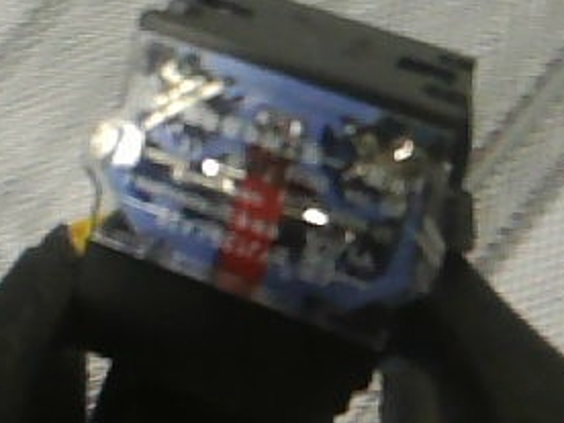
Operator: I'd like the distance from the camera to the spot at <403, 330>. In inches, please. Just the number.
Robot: 4.3
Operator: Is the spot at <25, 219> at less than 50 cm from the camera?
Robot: yes
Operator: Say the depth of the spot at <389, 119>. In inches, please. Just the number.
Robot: 3.9
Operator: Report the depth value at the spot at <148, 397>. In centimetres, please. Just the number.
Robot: 11.0
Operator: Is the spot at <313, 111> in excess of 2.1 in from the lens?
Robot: yes
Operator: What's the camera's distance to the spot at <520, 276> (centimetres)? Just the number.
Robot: 40.0
